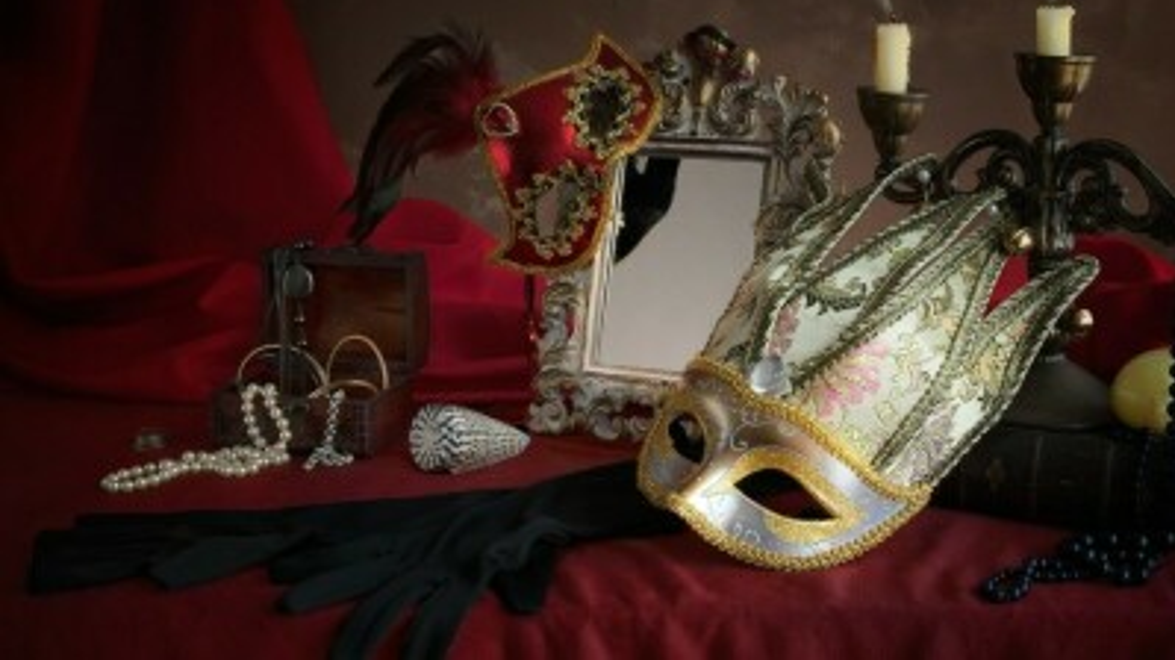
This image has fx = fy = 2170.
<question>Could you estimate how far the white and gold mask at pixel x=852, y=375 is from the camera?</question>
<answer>1.373 m</answer>
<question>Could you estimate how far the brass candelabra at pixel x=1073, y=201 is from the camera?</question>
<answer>1.496 m</answer>
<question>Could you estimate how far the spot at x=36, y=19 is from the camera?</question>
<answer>1.826 m</answer>
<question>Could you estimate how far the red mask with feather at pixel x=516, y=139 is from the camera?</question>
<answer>1.610 m</answer>
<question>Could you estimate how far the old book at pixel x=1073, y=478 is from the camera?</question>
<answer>1.429 m</answer>
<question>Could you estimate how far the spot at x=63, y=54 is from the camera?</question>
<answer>1.828 m</answer>
